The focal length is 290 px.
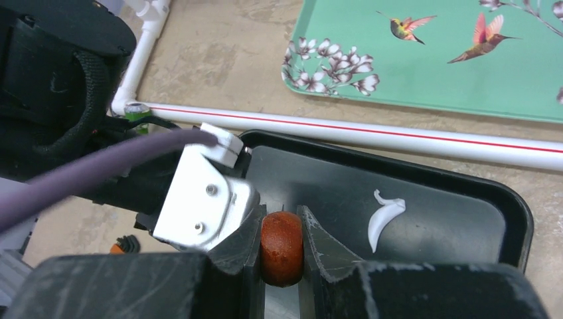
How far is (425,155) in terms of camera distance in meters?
0.313

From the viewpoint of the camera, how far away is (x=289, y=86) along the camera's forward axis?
393 millimetres

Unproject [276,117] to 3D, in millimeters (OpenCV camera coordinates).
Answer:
(-14, -60, 378)

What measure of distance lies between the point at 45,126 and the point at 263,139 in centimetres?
26.3

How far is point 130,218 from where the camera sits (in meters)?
0.484

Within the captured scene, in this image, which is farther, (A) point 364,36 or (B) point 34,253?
(B) point 34,253

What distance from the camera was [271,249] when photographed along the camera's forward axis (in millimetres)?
105

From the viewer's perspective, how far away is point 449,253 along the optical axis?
283 millimetres

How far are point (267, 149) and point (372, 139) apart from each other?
0.481 feet

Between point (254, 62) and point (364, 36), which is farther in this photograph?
point (254, 62)

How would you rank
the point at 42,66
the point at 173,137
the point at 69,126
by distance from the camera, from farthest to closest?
the point at 69,126 > the point at 42,66 > the point at 173,137

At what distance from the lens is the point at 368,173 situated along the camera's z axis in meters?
0.336

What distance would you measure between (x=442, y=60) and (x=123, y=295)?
0.380m

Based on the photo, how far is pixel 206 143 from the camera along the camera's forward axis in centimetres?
12.9

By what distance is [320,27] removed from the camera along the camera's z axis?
415 millimetres

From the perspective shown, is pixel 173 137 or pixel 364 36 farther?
pixel 364 36

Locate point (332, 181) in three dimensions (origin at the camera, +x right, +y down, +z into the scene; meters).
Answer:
(0.056, 0.022, 0.352)

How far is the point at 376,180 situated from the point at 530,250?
151mm

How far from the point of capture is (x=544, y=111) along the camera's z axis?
0.277 metres

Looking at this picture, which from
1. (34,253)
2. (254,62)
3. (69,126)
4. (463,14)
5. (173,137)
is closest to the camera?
(173,137)

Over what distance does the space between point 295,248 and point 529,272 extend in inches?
10.55

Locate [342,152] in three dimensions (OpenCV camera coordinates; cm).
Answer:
(6.5, -1.3, 33.4)

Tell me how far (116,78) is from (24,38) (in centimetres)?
3.7
